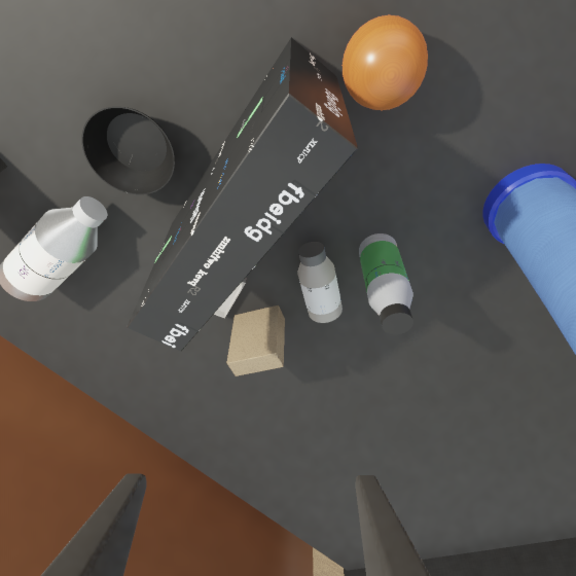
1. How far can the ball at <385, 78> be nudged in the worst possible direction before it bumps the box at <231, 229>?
0.5cm
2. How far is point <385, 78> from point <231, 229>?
16.4cm
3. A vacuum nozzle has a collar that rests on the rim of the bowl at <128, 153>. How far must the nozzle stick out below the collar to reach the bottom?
2.5cm
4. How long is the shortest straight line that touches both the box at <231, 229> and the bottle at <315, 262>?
8.0cm
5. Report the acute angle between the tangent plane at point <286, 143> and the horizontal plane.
0 deg
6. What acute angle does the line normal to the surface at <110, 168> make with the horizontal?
28 deg
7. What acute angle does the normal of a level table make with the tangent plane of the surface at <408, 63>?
64 deg
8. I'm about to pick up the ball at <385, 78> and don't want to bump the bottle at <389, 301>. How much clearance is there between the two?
15.1cm
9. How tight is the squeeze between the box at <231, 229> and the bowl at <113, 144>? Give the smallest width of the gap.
2.6cm
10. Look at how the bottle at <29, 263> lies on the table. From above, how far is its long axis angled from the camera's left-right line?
41 deg
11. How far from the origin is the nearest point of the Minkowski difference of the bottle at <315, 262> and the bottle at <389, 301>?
3.1cm
